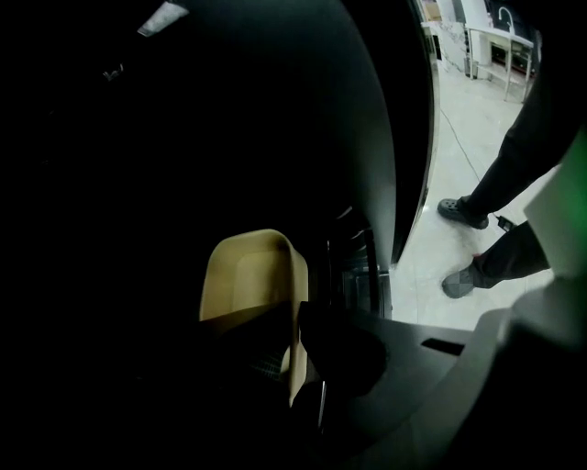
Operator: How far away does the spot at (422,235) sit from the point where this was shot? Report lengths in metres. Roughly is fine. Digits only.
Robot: 0.58
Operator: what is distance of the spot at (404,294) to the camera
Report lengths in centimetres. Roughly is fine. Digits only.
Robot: 54
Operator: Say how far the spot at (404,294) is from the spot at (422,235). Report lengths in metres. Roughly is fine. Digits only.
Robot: 0.32
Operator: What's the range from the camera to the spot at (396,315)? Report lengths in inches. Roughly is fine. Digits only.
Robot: 21
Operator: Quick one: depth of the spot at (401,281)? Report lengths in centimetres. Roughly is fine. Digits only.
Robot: 57
